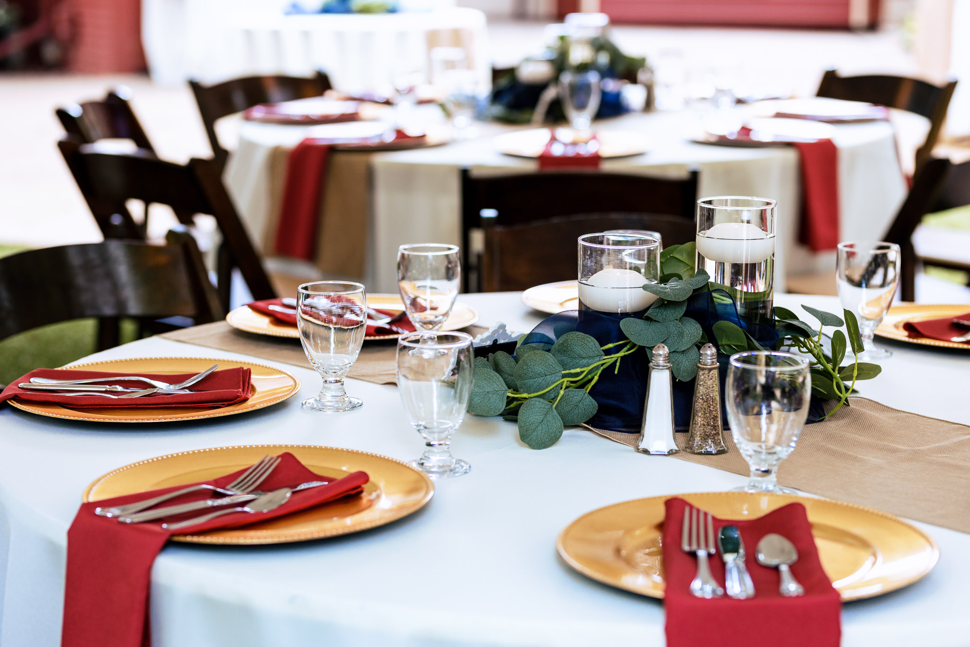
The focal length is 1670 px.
The camera depth at the silver fork @ (230, 489) is 154 cm.
The range from the camera to the gold charger plate @ (835, 533) is 149 cm.
A string stretched from the gold charger plate @ (835, 533) to the clear drinking glass @ (436, 394) would measure 40 cm.
The z-distance from the camera to the centerpiece arrangement @ (667, 315) is 178 cm.
Straight-line distance, the silver fork @ (230, 489) to the centerpiece arrangement @ (667, 315): 51 cm.
The image puts the clear drinking glass @ (436, 394) at a depth of 160 cm.
The camera sees the spot at pixel (878, 542) at a depth of 147 cm.
